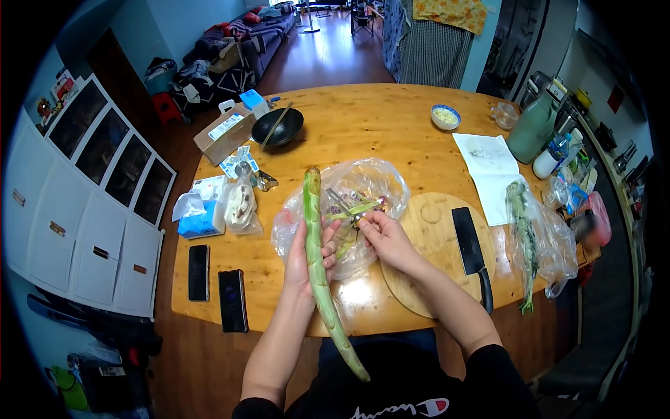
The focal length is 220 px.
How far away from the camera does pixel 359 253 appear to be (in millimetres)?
486

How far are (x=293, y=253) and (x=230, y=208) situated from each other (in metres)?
0.295

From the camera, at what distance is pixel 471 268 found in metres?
0.442

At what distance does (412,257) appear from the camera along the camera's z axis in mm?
342

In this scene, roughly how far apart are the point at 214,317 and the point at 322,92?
0.895m

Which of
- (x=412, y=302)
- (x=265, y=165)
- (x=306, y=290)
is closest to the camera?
(x=306, y=290)

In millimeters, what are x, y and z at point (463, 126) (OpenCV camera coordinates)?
(496, -342, 658)

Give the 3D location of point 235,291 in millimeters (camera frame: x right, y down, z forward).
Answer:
(-247, 192, 484)

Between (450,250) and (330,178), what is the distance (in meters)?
0.356

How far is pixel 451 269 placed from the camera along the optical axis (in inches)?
18.02

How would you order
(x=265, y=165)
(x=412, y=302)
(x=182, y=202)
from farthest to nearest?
(x=265, y=165) → (x=182, y=202) → (x=412, y=302)

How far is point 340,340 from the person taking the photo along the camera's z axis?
0.272m

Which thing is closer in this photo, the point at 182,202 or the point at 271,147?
the point at 182,202

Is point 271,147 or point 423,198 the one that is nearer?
point 423,198

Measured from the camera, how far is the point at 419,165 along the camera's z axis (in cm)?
60.6

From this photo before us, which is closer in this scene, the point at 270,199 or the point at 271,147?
the point at 270,199

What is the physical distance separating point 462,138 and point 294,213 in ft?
2.083

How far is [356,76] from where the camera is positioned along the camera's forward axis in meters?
2.206

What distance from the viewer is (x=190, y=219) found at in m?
0.500

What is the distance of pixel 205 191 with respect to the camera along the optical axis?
1.847ft

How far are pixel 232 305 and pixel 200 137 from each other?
0.580 meters

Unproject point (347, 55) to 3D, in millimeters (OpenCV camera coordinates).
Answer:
(207, -2217, 2357)

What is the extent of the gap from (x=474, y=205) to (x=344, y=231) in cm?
39.3
